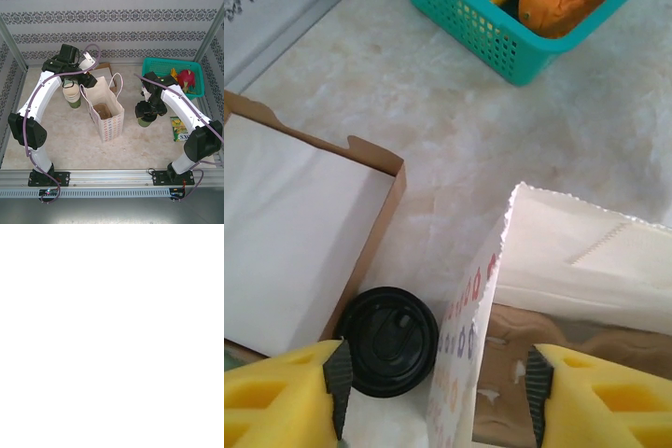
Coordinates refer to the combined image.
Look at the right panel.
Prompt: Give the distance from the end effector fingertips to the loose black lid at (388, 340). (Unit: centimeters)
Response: 24.0cm

